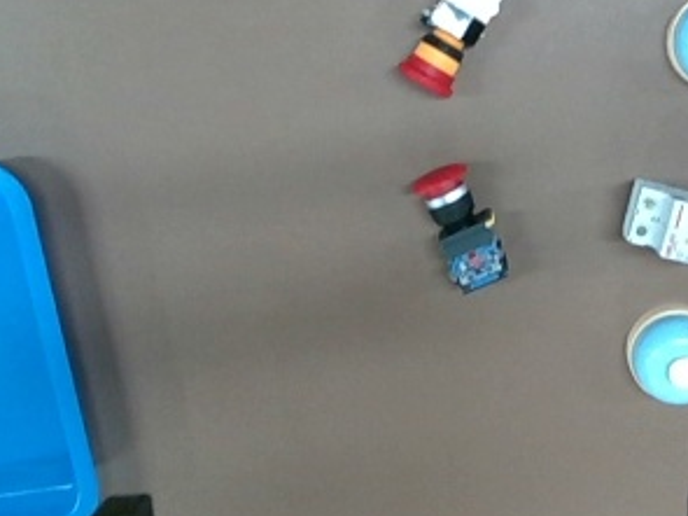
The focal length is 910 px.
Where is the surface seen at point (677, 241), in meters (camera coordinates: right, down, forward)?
(0.197, -0.009, 0.512)

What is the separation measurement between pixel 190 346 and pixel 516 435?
0.23 meters

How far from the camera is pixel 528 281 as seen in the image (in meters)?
0.60

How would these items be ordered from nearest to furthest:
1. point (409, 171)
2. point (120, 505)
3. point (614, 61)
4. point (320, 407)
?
1. point (120, 505)
2. point (614, 61)
3. point (409, 171)
4. point (320, 407)

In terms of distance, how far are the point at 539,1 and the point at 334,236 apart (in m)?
0.20

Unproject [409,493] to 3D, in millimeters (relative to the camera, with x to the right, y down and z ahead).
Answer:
(48, 164, 647)

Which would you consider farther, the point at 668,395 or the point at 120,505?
the point at 668,395

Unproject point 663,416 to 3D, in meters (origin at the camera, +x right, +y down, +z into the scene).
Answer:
(0.219, 0.109, 0.604)

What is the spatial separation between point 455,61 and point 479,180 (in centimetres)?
8.3

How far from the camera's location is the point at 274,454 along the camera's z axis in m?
0.66

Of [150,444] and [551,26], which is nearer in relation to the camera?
[551,26]

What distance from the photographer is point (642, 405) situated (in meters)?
0.60

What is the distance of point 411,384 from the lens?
2.059 feet

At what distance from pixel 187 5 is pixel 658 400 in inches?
16.09

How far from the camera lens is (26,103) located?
2.054 feet

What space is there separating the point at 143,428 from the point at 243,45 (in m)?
0.28

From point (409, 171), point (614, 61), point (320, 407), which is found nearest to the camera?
point (614, 61)

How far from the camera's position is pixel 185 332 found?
2.117 ft

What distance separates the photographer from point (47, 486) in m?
0.69

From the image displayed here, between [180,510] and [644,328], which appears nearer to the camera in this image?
[644,328]

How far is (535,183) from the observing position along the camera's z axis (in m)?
0.58

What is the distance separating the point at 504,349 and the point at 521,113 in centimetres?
16.0

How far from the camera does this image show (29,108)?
626 millimetres
